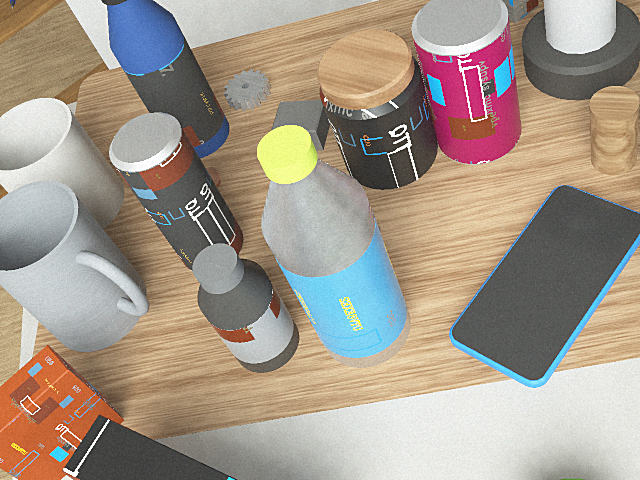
distance from point column 406, row 142 to the bottle at column 244, row 309? A rough figure will do.
Answer: Around 18 cm.
distance from the mug at column 63, row 163 to the cylinder at column 614, row 130? A rough figure will do.
Answer: Around 41 cm.
distance from point column 10, row 154 to point column 571, row 51? A rough figure will do.
Answer: Around 46 cm.
distance from point column 569, row 343 to point column 330, row 289? A rough figure will do.
Answer: Around 16 cm.
distance from point column 510, row 135 to point column 249, row 351? A rough figure will do.
Answer: Around 25 cm.
Check whether the distance from the camera to the mug at column 63, row 163 exceeds 200 cm.
Answer: No.
Depth of the bottle at column 244, row 309 from the viewer? A rough figure will do.
Answer: It's 54 cm away.
Please verify whether the lens is less than 83 cm from the cylinder at column 614, row 130.
Answer: Yes.
